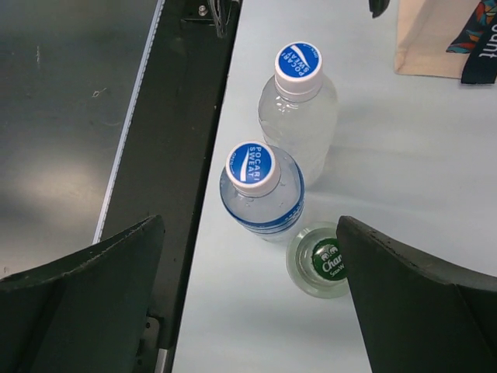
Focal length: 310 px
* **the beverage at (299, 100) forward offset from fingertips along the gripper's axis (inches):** 4
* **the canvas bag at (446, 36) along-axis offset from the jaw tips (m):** 0.27
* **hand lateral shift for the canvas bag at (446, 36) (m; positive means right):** 0.23
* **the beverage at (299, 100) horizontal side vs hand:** right
